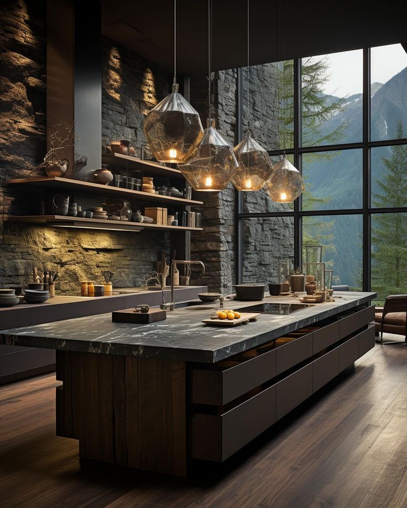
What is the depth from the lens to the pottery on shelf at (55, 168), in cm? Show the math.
Edge pixels: (45, 167), (68, 167)
Actual span parallel to the image plane ~ 23.4 cm
Span in pixels = 68 - 45 = 23 px
Focal length ~ 530 px
Depth = focal length * actual span / span in pixels = 530 * 23.4 / 23 = 539.2 cm
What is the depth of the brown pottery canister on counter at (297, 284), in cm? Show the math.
Edge pixels: (297, 274), (297, 292)
Actual span parallel to the image plane ~ 19.5 cm
Span in pixels = 292 - 274 = 18 px
Depth = focal length * actual span / span in pixels = 530 * 19.5 / 18 = 574.2 cm
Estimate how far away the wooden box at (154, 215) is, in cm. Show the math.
Edge pixels: (144, 214), (162, 214)
Actual span parallel to the image plane ~ 24.5 cm
Span in pixels = 162 - 144 = 18 px
Depth = focal length * actual span / span in pixels = 530 * 24.5 / 18 = 721.4 cm
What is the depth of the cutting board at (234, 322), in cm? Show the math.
Edge pixels: (202, 321), (258, 316)
Actual span parallel to the image plane ~ 34.8 cm
Span in pixels = sqrt((258 - 202)**2 + (321 - 316)**2) = 56 px
Depth = focal length * actual span / span in pixels = 530 * 34.8 / 56 = 329.4 cm
